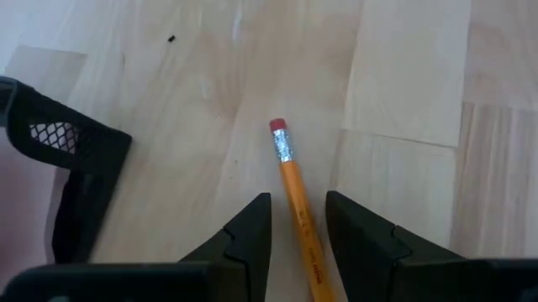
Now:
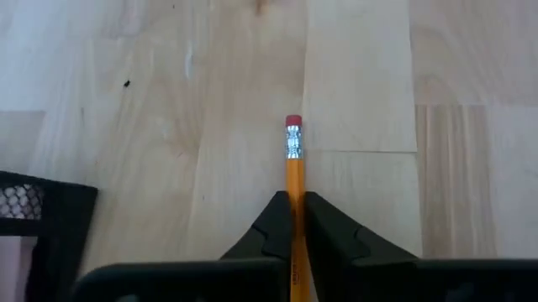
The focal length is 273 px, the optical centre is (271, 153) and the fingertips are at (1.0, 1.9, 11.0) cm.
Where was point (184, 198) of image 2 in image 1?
[216, 159]
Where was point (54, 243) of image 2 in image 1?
[86, 180]
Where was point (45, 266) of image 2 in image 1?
[75, 201]
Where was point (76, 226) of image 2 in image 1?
[107, 168]
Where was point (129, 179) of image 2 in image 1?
[164, 132]
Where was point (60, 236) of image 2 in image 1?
[92, 174]
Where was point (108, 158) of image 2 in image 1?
[145, 108]
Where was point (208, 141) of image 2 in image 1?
[247, 106]
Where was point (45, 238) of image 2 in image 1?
[80, 173]
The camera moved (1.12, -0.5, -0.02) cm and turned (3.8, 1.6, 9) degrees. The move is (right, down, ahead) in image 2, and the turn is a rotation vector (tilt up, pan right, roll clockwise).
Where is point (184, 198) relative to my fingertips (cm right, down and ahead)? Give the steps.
In image 1: (216, 159)
Lens distortion: small
Corrected for the turn = (216, 159) rotated by (-3.8, -1.6, -9) degrees = (211, 186)
Parallax in x = 211 - 184 = 27 px
Pixels from centre = 211 - 271 = -60 px
Depth = (focal length · move right - pixels from centre · move ahead) / parallax = (273 · 1.12 - (-60) · (-0.02)) / 27 = (305.76 - 1.2) / 27 = 304.56 / 27 = 11.3 cm
Right of the camera = (x - centre x) · depth / focal length = (184 - 271) · 11.3 / 273 = -3.6 cm
Down from the camera = (y - centre y) · depth / focal length = (198 - 153) · 11.3 / 273 = 1.9 cm
From the fingertips = (right, down, depth) - fingertips = (-3.6, 1.9, 11.3) - (1.0, 1.9, 11.0) = (-4.6, 0.0, 0.3) cm
If I closed now, would that point be between the fingertips? maybe
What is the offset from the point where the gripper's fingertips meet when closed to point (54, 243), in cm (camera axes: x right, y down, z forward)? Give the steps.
In image 1: (86, 180)
Lens distortion: small
Corrected for the turn = (86, 180) rotated by (-3.8, -1.6, -9) degrees = (80, 229)
Parallax in x = 80 - 54 = 26 px
Pixels from centre = 80 - 271 = -191 px
Depth = (focal length · move right - pixels from centre · move ahead) / parallax = (273 · 1.12 - (-191) · (-0.02)) / 26 = (305.76 - 3.82) / 26 = 301.94 / 26 = 11.6 cm
Right of the camera ≈ -9.4 cm
Down from the camera ≈ 3.9 cm
From the fingertips = (right, down, depth) - fingertips = (-9.4, 3.9, 11.6) - (1.0, 1.9, 11.0) = (-10.4, 2.0, 0.6) cm
If I closed now, would that point be between the fingertips? no
